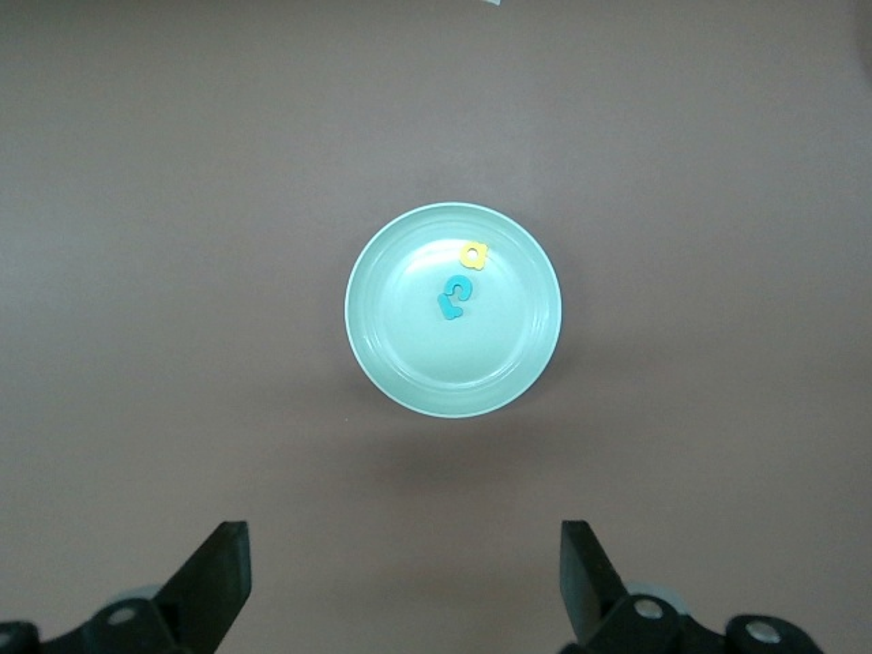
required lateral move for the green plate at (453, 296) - Right.
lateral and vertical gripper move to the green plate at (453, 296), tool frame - Right: 0.022 meters; up: 0.067 meters.
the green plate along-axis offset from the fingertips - 0.342 meters.
